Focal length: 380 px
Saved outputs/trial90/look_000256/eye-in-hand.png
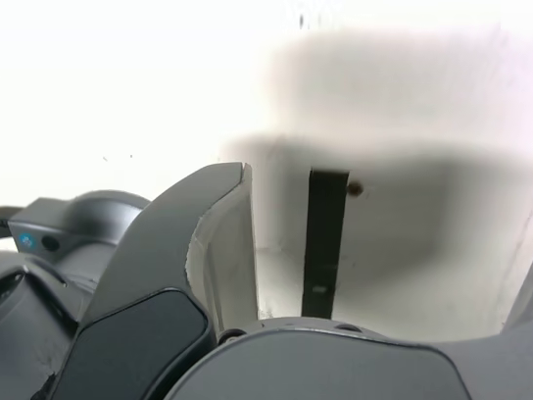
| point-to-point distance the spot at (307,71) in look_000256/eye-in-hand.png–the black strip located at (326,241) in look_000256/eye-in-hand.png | 9.6 centimetres |
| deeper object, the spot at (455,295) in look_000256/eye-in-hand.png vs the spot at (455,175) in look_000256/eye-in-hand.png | The spot at (455,295) in look_000256/eye-in-hand.png |
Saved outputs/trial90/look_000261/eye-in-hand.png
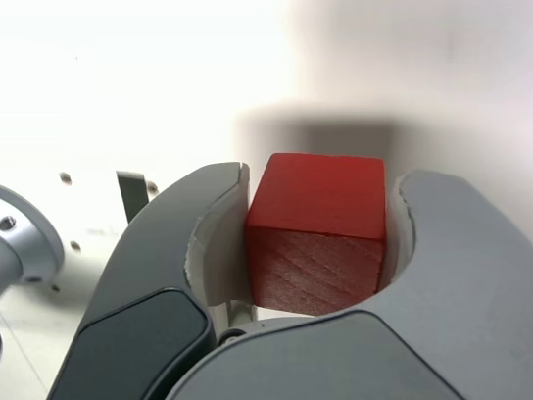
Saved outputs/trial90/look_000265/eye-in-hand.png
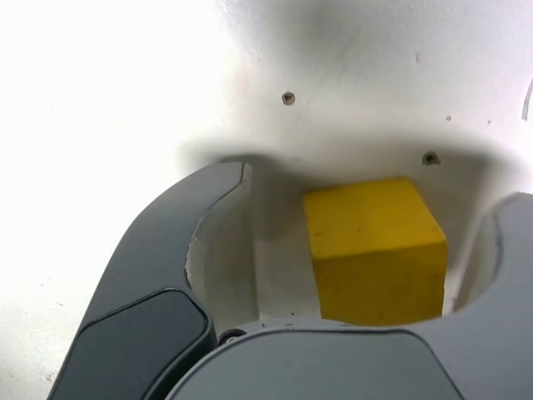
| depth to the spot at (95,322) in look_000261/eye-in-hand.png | 6.8 centimetres |
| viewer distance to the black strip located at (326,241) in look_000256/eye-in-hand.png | 22.3 centimetres |
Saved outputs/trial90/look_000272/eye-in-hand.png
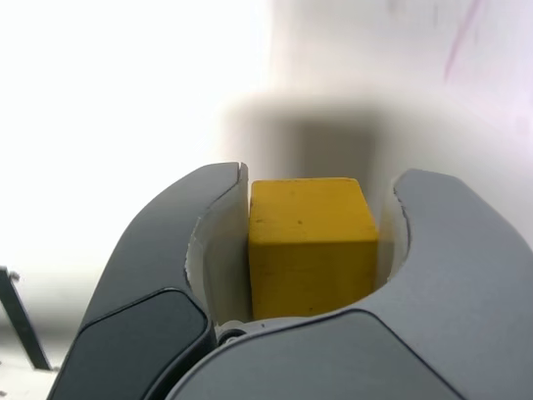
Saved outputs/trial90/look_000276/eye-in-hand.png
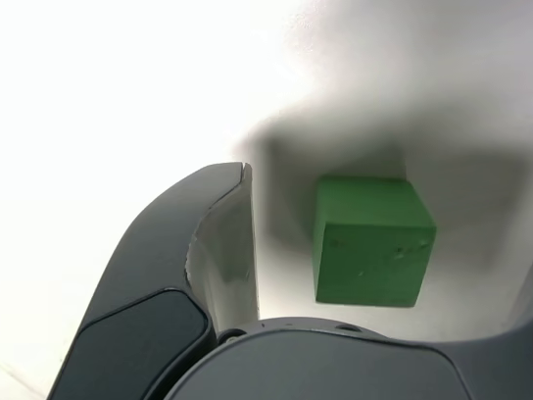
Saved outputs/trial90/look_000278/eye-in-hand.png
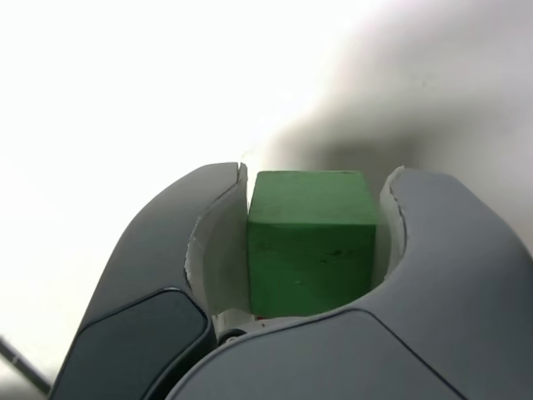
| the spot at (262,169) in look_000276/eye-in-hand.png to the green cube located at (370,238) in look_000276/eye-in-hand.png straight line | 5.9 centimetres |
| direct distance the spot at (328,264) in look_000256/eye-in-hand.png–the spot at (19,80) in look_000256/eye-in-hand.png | 20.3 centimetres |
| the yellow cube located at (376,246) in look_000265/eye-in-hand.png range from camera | 10.9 centimetres |
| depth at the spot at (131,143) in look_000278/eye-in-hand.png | 23.6 centimetres |
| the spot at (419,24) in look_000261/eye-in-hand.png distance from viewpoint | 17.2 centimetres |
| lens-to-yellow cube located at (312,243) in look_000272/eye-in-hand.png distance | 10.6 centimetres |
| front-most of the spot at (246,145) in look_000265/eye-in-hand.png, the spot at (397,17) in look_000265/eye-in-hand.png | The spot at (397,17) in look_000265/eye-in-hand.png |
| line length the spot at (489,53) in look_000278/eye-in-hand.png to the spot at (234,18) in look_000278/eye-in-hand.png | 13.1 centimetres |
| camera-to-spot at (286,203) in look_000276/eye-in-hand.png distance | 18.4 centimetres |
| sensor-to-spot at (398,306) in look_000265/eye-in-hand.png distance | 11.5 centimetres |
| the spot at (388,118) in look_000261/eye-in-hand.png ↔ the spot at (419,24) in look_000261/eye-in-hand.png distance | 4.5 centimetres |
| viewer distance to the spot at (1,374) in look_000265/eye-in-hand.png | 22.4 centimetres |
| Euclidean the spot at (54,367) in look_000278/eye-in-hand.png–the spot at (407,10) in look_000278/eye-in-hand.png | 39.0 centimetres |
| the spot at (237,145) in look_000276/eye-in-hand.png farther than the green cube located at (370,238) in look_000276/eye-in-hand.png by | 2.7 centimetres |
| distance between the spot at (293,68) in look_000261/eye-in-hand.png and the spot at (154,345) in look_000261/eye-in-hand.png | 16.0 centimetres |
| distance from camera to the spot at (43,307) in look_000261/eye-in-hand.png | 35.7 centimetres |
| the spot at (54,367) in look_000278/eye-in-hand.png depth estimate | 33.8 centimetres |
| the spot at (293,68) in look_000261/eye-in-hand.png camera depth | 19.2 centimetres |
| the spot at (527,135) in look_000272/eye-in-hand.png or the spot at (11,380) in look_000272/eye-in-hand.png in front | The spot at (527,135) in look_000272/eye-in-hand.png |
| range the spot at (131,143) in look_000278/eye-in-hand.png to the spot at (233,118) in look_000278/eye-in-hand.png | 6.7 centimetres |
